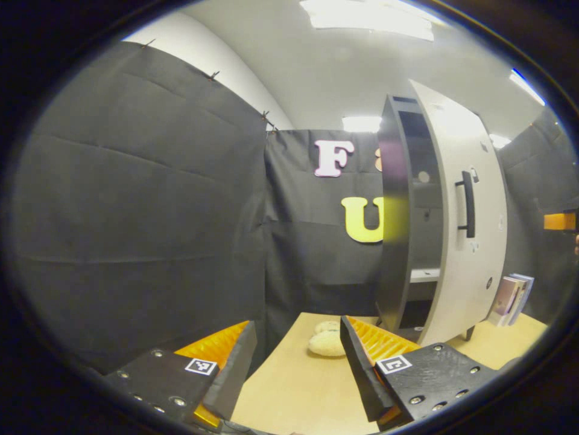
What's the distance to point (369, 306) from the camera position in inches? Answer: 42.3 in
Tell me the depth offset from point (132, 231) to point (392, 141). In inches, please. Answer: 5.9 in
At which pixel can you see the cabinet, and how far away, in inches? Answer: (397, 211), 24.8 in
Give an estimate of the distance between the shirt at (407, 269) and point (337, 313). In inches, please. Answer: no shirt visible
